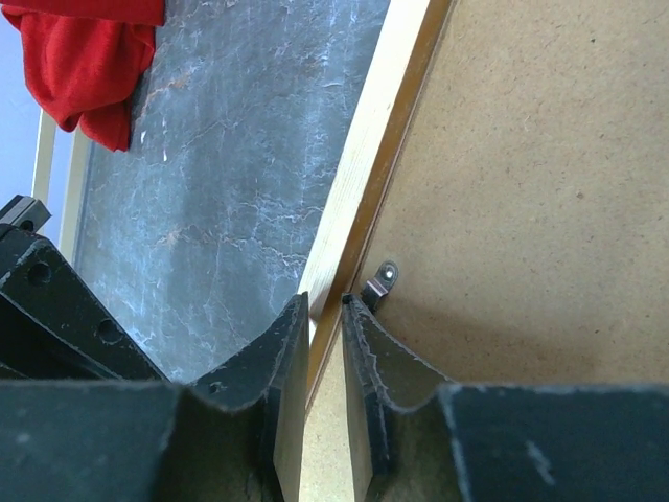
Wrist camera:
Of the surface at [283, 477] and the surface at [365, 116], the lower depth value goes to the surface at [283, 477].
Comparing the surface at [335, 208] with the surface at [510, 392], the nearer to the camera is the surface at [510, 392].
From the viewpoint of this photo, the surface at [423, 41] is 5 inches away.
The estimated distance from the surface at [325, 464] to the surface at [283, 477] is 4 inches.
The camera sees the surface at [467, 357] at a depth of 5 inches.
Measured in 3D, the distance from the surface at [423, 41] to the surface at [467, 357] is 3 inches.
